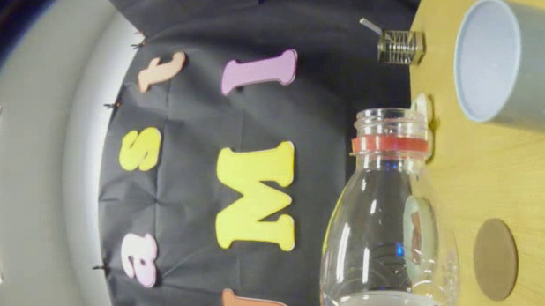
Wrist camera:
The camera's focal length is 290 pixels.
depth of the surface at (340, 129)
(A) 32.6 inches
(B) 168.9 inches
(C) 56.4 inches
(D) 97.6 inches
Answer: (A) 32.6 inches
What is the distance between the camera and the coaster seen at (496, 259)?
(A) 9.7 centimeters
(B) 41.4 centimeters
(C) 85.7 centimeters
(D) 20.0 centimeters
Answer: (D) 20.0 centimeters
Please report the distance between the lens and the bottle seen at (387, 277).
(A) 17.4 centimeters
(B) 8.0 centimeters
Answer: (B) 8.0 centimeters
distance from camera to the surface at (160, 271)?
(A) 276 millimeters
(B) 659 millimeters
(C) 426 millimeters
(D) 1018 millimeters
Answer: (D) 1018 millimeters
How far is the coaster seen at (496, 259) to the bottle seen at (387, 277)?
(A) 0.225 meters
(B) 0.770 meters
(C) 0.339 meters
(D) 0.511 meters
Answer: (A) 0.225 meters
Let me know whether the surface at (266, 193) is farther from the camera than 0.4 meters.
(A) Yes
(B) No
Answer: (A) Yes
